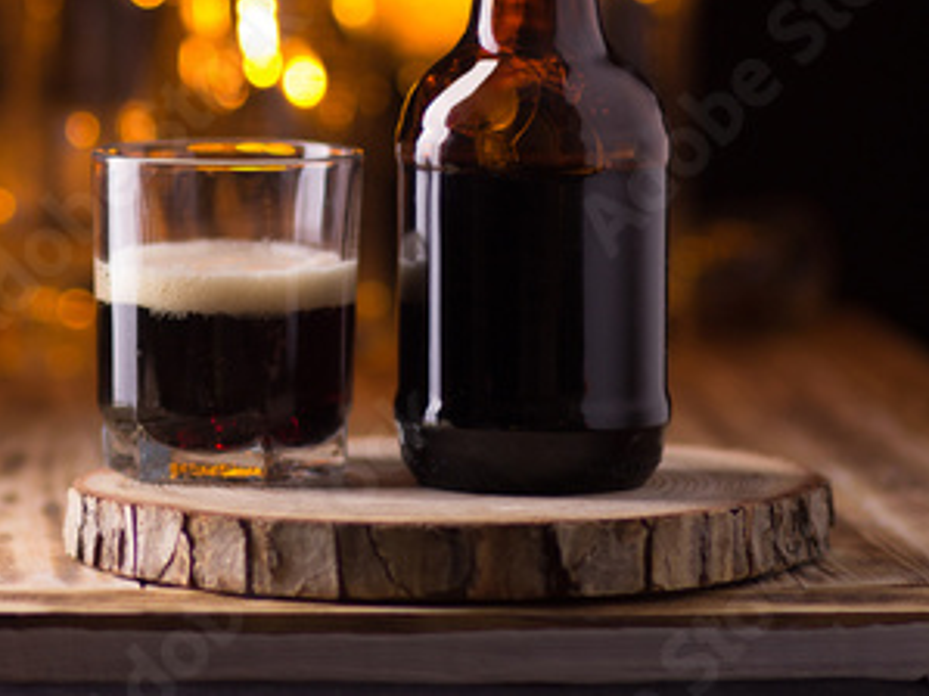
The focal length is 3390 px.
> Would you say the glass of dark beer at (225,309) is behind point (843,100), depth-wise, from the camera's view?
no
> Would you say point (380,45) is behind the beer foam head at (225,278), depth-wise, from the camera's view?
yes
> Would you say the wooden slice coaster at (458,532) is behind point (747,306), depth-wise, from the camera's view?
no
> How far away does the beer bottle at (532,206) sit from the point where this was shot? Measure in cm.
105.3 centimeters
> Depth to point (464,203), please. Measure in cm.
106.1 centimeters
> Any idea how far the beer foam head at (225,278) is from the glass of dark beer at (225,309)? Measure in cm.
1.0 centimeters
> If you measured straight from point (747,306) to the beer bottle at (532,206) with a ruler, what would you get? Measure in cm.
62.5 centimeters
